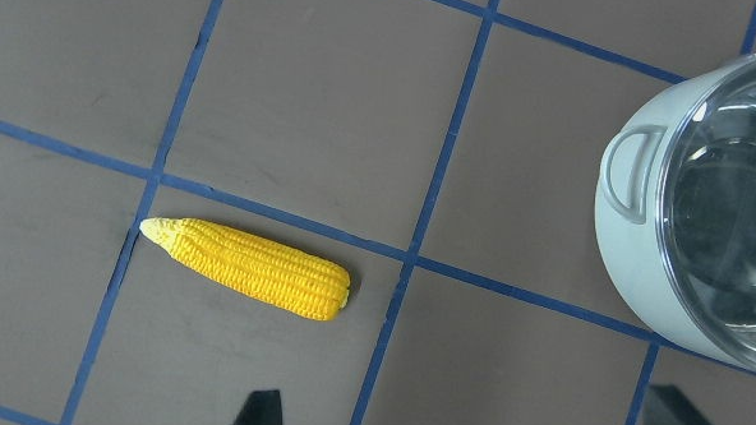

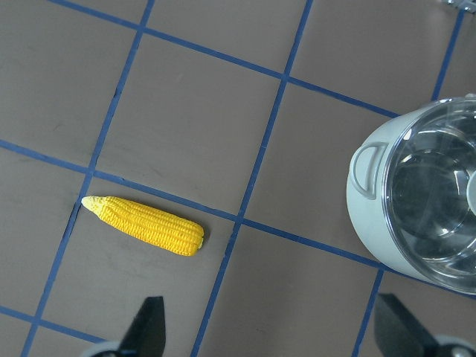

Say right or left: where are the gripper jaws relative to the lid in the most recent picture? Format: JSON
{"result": "left"}
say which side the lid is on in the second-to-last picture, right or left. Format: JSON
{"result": "right"}
